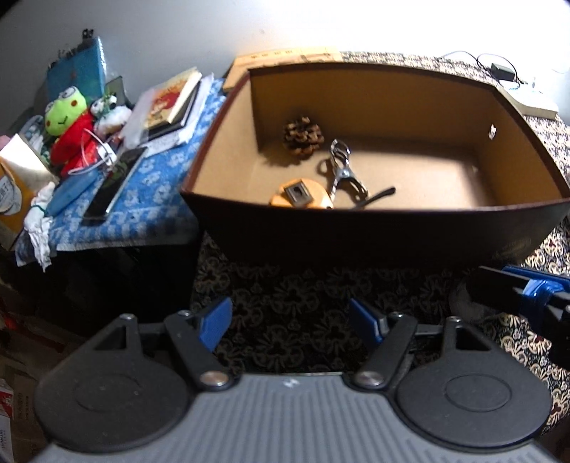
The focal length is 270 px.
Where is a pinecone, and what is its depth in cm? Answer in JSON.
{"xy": [302, 137], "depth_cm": 29.6}
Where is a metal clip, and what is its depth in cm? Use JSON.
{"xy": [342, 170], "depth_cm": 28.4}
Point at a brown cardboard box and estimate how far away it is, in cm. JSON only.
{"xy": [356, 231], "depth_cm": 16.6}
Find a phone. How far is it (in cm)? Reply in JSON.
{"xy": [114, 185], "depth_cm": 37.4}
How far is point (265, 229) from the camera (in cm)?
18.3
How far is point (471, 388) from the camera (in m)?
0.05
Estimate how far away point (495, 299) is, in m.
0.09
